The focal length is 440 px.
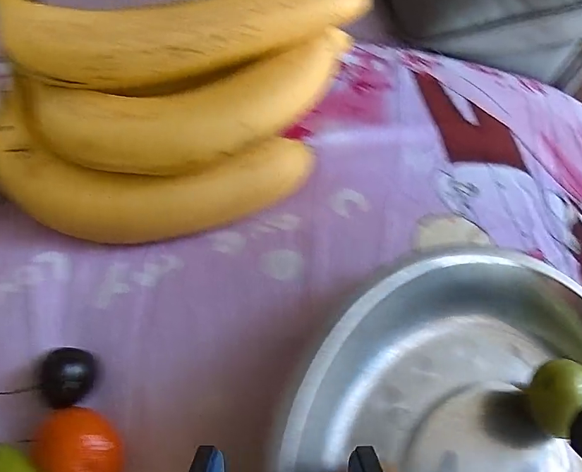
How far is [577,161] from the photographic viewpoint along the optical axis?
1.084ft

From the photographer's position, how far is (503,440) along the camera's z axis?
0.595 ft

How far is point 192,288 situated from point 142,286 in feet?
0.081

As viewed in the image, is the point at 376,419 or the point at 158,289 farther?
the point at 158,289

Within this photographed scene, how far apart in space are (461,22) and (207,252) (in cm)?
35.2

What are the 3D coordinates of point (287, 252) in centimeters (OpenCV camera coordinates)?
(-0.2, 0.8, 21.9)

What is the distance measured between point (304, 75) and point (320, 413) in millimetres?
164

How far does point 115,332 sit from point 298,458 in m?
0.101

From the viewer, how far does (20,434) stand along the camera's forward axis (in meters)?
0.146

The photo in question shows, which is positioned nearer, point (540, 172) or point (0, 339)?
point (0, 339)

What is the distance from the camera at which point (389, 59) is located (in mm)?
359

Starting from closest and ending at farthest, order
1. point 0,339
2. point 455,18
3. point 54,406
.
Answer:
1. point 54,406
2. point 0,339
3. point 455,18

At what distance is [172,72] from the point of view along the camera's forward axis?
18.3 cm

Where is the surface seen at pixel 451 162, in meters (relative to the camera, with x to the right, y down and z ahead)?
(0.111, -0.056, 0.288)

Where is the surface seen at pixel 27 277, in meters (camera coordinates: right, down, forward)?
(-0.131, 0.013, 0.187)

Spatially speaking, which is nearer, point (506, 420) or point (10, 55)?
point (10, 55)

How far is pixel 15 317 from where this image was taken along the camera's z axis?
0.575 feet

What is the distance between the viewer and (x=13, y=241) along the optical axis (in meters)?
0.197

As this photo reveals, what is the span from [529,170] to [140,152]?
28.0cm

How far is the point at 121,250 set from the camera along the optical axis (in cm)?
20.9

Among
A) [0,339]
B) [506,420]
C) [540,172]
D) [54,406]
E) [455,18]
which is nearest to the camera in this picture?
[54,406]

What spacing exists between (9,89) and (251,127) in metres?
0.125

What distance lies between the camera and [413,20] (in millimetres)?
398
